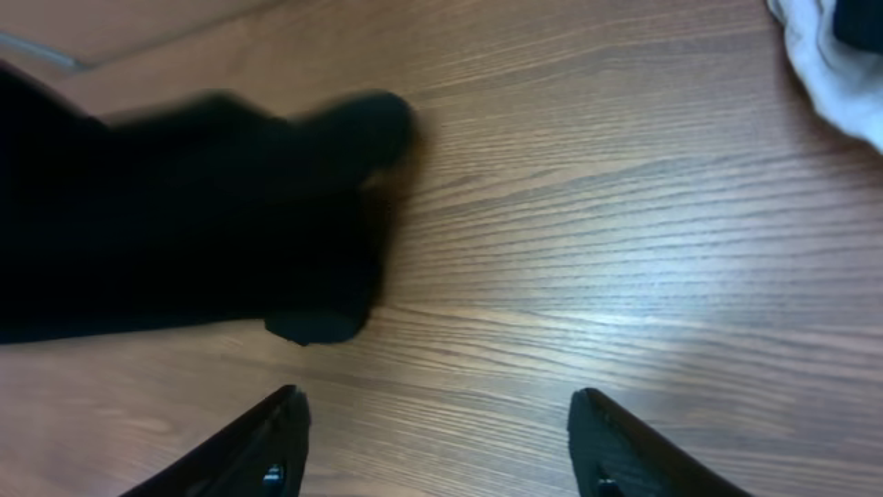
**Which half of the photo should I crop off to keep the part of the black garment at (862, 28), right or left?**
left

**Which way should the gripper drift, right or left, to bump into the black garment at (862, 28)?**
right

